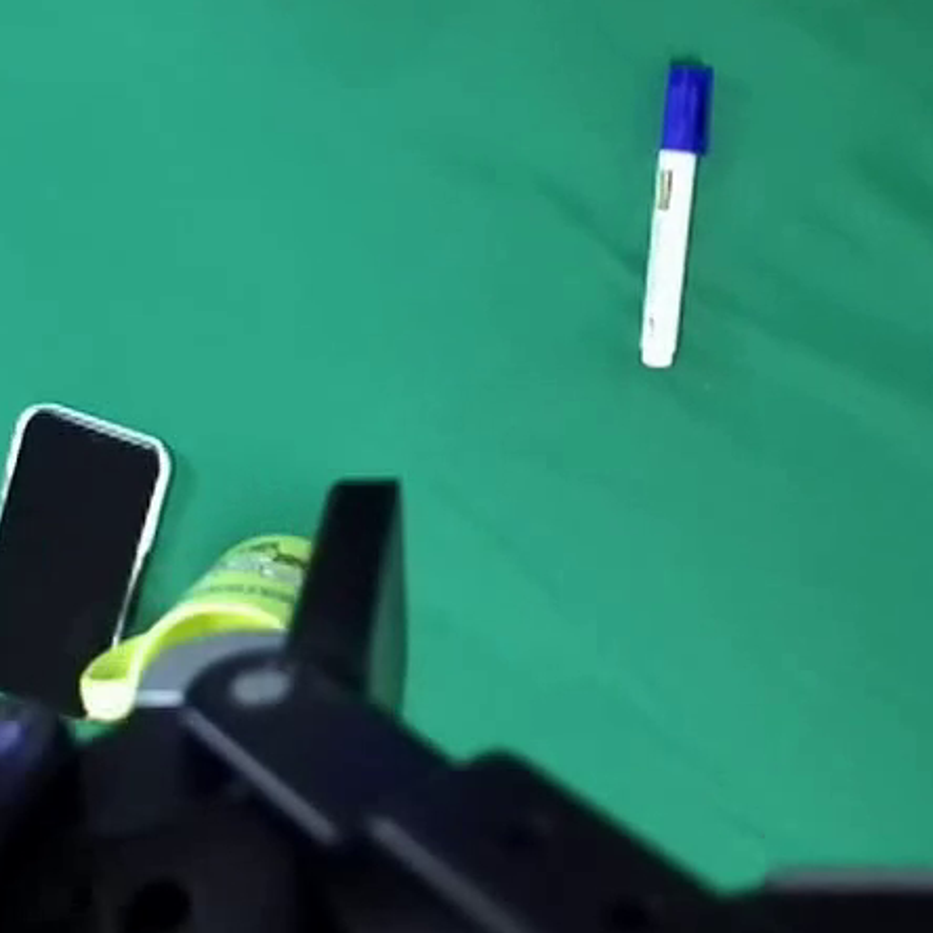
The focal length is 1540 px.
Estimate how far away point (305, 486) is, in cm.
72.7
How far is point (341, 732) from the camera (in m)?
0.110
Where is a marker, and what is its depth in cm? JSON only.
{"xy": [692, 85], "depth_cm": 66.4}
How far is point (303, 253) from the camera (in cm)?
70.4
